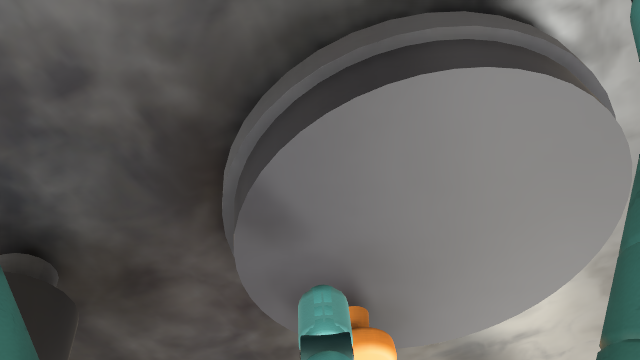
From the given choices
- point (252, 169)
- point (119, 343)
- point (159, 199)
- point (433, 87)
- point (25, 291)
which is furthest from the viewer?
point (119, 343)

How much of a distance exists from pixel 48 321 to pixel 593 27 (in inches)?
10.11

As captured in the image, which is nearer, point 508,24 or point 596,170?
point 508,24

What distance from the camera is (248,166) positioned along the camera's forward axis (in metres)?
0.203

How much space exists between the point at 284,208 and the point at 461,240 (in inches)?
3.20

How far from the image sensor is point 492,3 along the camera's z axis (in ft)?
0.658

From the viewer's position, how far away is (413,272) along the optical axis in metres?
0.238

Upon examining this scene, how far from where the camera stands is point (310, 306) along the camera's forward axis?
18.4cm

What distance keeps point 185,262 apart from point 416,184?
0.140m

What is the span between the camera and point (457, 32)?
0.182 m

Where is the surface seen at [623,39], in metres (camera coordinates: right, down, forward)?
(0.127, -0.059, 0.218)

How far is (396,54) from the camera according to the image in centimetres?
18.1

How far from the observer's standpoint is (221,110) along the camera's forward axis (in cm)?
21.8

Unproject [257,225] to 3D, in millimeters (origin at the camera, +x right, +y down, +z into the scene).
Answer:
(-25, 18, 205)

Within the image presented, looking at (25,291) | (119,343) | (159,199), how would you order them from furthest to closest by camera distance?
1. (119,343)
2. (159,199)
3. (25,291)

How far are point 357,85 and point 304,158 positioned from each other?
0.105 ft

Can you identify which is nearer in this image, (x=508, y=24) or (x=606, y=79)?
(x=508, y=24)

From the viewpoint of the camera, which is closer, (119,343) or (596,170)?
(596,170)

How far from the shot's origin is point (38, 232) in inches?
9.86

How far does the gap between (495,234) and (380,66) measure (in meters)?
0.097

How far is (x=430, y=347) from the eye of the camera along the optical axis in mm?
368

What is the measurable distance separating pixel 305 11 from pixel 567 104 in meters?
0.100

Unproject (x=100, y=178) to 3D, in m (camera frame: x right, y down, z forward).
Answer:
(-0.099, -0.001, 0.233)
